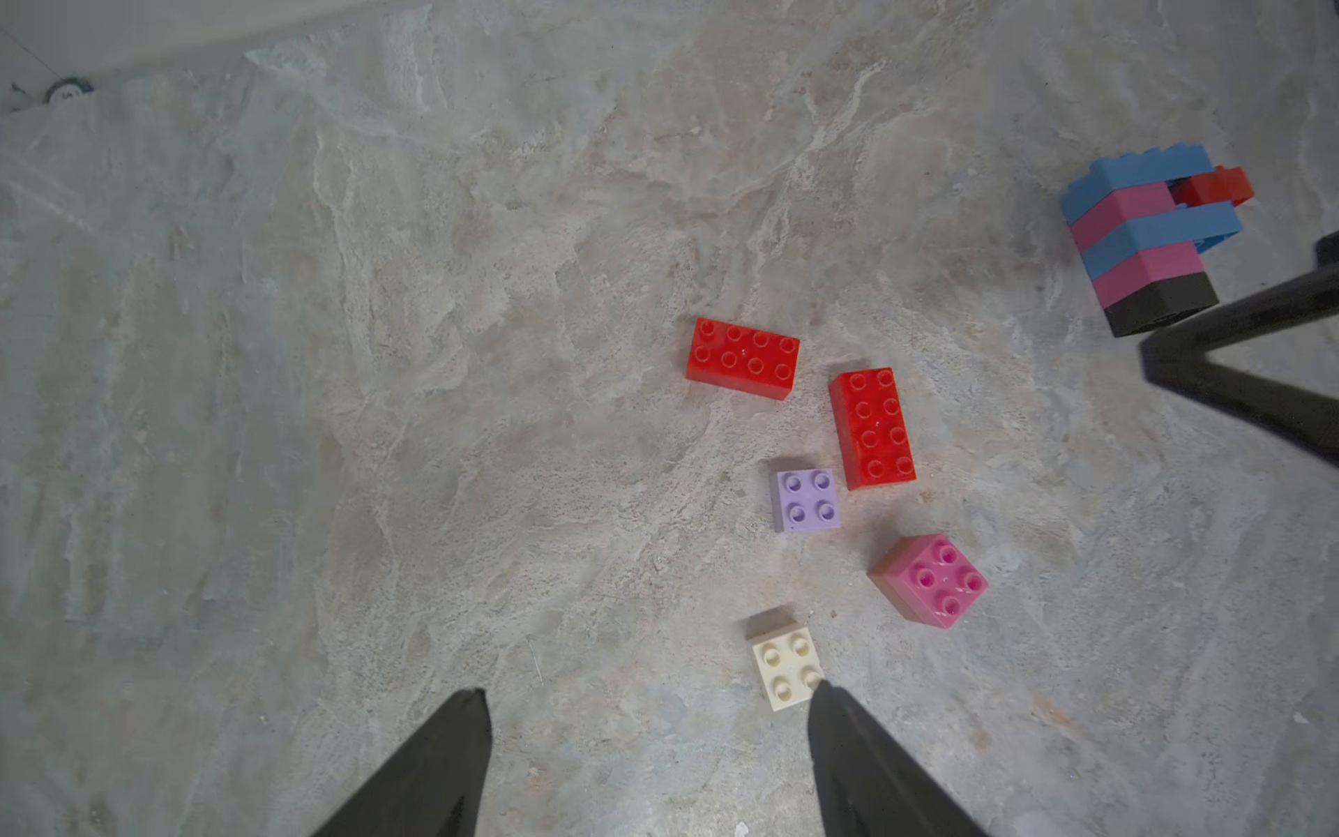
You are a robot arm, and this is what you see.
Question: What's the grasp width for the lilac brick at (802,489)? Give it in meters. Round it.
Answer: 0.03 metres

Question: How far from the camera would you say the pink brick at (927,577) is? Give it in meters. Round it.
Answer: 0.23 metres

